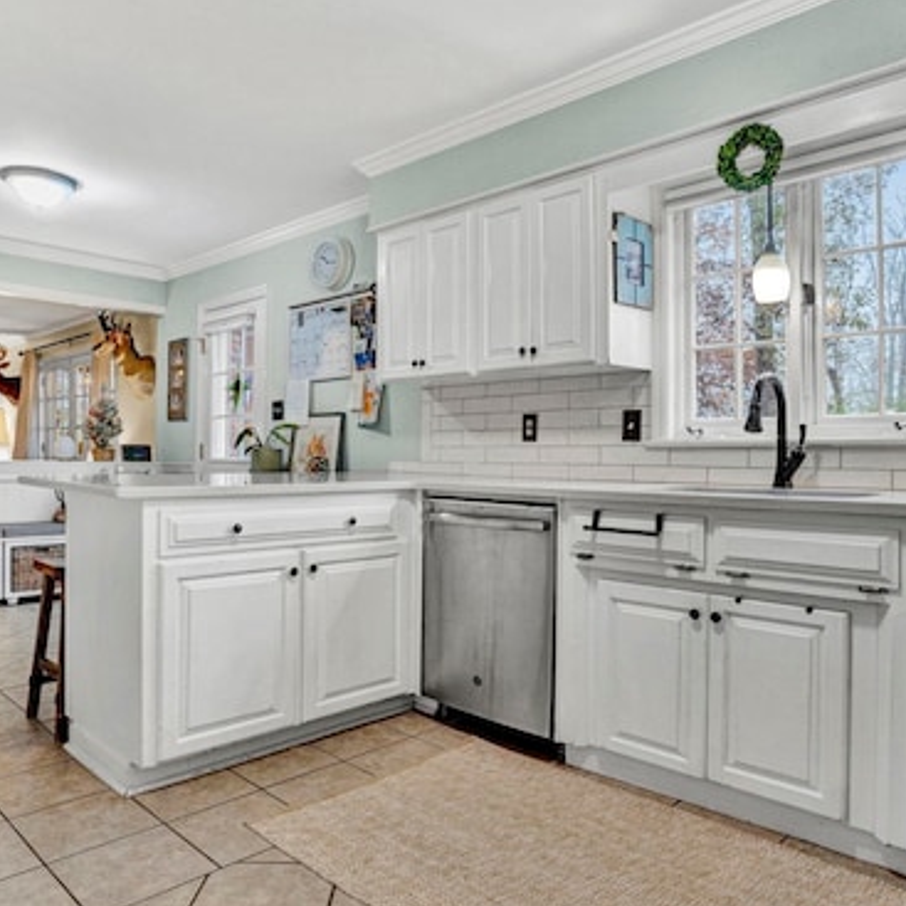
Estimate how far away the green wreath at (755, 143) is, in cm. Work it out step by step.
Edges: (750, 122), (750, 192)
True size ≈ 23.1 cm
Size in the image = 192 - 122 = 70 px
Focal length ≈ 790 px
Depth = focal length * true size / size in the image = 790 * 23.1 / 70 = 260.7 cm
